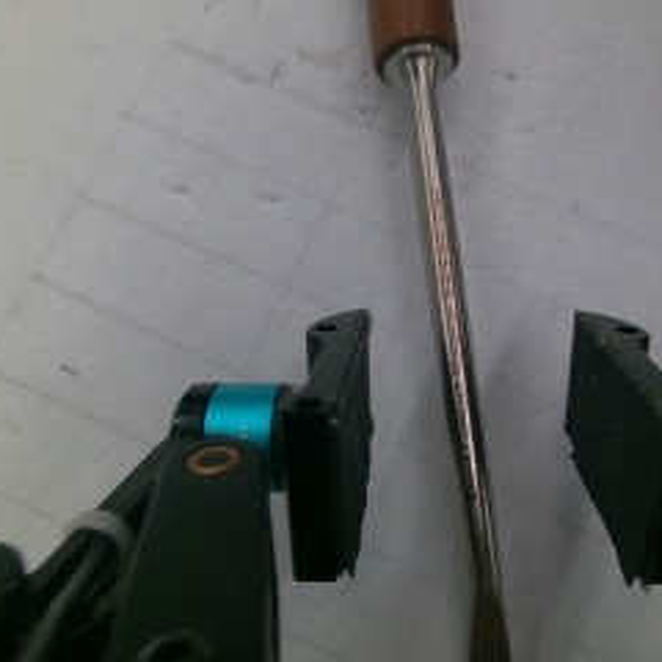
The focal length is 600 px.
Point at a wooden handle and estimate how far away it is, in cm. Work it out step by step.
Pixel: (398, 31)
Edges: (374, 38), (456, 31)
Size in the image = √((456 − 374)² + (38 − 31)²) = 82 px
True size ≈ 1.6 cm
Depth = focal length × true size / size in the image = 600 × 1.6 / 82 = 11.7 cm
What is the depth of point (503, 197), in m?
0.127
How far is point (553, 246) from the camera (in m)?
0.126
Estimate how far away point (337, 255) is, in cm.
12.4
